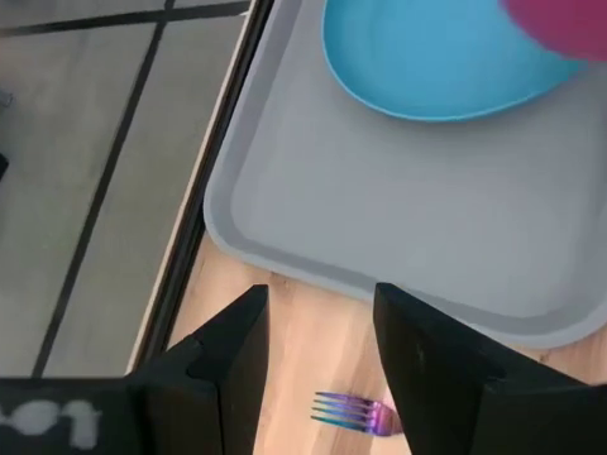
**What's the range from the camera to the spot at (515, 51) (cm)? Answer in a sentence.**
The spot at (515, 51) is at a depth of 34.6 cm.

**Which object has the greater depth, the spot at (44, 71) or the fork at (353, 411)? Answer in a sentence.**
Between the fork at (353, 411) and the spot at (44, 71), the one that lies farther from the camera is the spot at (44, 71).

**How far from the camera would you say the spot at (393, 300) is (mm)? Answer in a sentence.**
The z-distance from the camera to the spot at (393, 300) is 94 mm.

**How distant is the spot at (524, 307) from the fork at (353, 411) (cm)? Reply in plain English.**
Straight-line distance, the fork at (353, 411) to the spot at (524, 307): 15.1 cm.

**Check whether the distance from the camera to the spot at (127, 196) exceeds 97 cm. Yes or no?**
yes

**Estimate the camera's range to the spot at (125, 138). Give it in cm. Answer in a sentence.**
Relative to the camera, the spot at (125, 138) sits at a depth of 195.3 cm.

